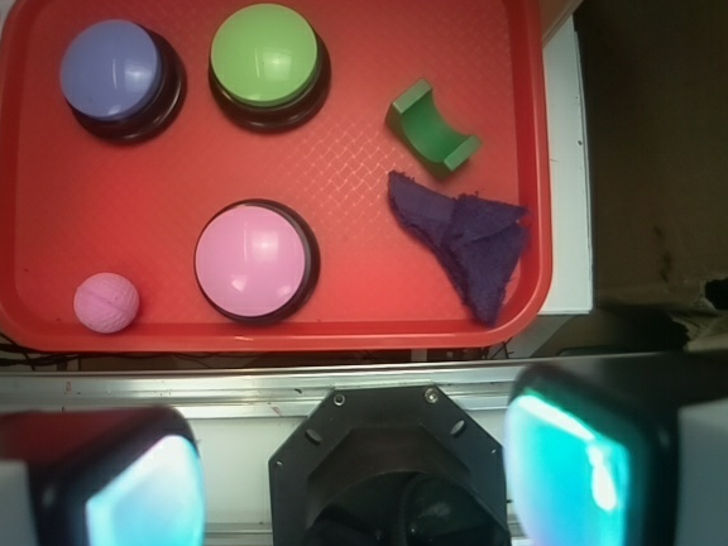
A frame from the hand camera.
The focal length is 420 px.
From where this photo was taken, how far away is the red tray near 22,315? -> The distance between the lens and the red tray near 22,315 is 28.3 centimeters.
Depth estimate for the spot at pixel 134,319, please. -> The z-distance from the camera to the spot at pixel 134,319 is 29.3 centimeters.
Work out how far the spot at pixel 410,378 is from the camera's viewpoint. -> The z-distance from the camera to the spot at pixel 410,378 is 29.0 centimeters.
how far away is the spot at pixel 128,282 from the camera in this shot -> The spot at pixel 128,282 has a depth from the camera of 28.3 centimeters.
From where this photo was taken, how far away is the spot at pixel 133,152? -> Relative to the camera, the spot at pixel 133,152 sits at a depth of 29.9 centimeters.
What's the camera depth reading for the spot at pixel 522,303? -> The spot at pixel 522,303 appears at a camera distance of 29.9 centimeters.
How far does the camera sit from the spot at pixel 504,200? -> The distance from the camera to the spot at pixel 504,200 is 31.0 centimeters.
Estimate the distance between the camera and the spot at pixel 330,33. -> In this image, the depth of the spot at pixel 330,33 is roughly 31.2 centimeters.
